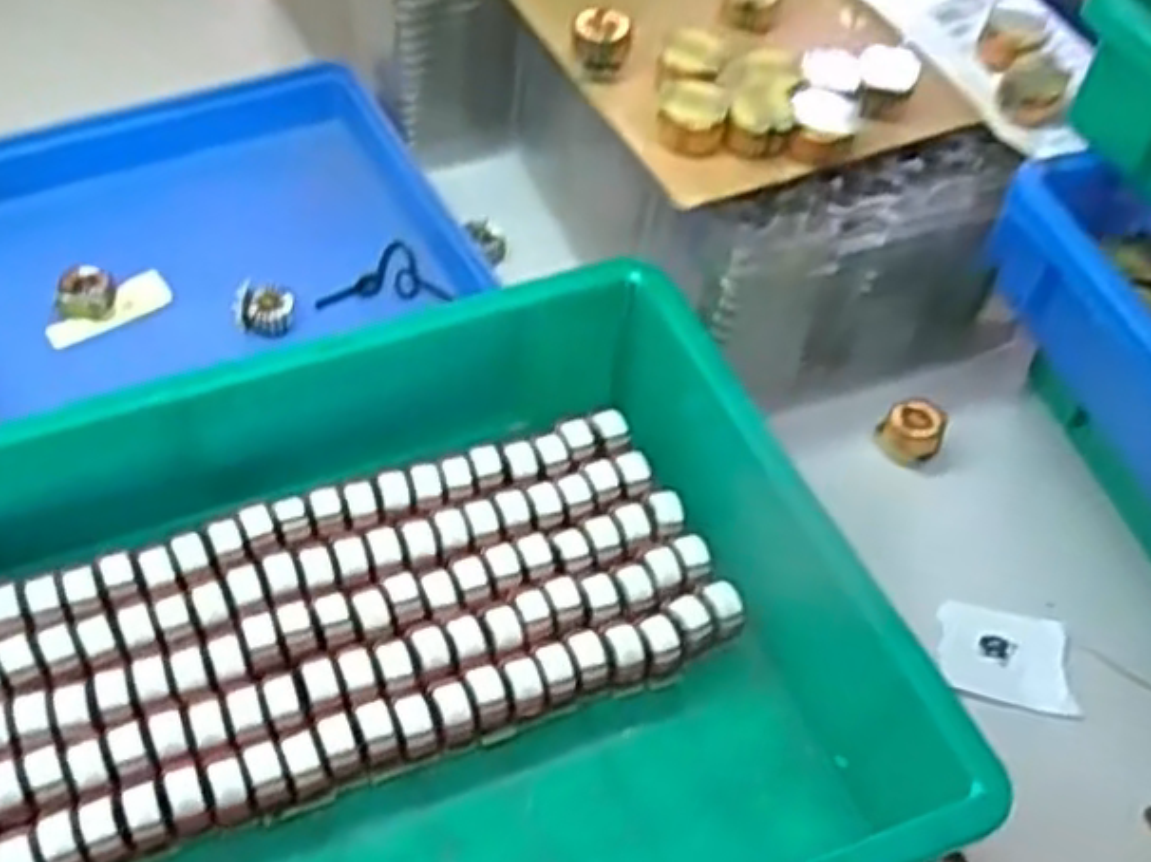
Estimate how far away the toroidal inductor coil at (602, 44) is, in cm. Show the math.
Edge pixels: (602, 6), (602, 81)
True size ≈ 3.5 cm
Apparent size = 81 − 6 = 75 px
Focal length ≈ 1130 px
Distance from the camera = focal length × true size / apparent size = 1130 × 3.5 / 75 = 52.7 cm
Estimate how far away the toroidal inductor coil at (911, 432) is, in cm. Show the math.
Edge pixels: (875, 431), (946, 431)
True size ≈ 3.5 cm
Apparent size = 946 − 875 = 71 px
Distance from the camera = focal length × true size / apparent size = 1130 × 3.5 / 71 = 55.7 cm
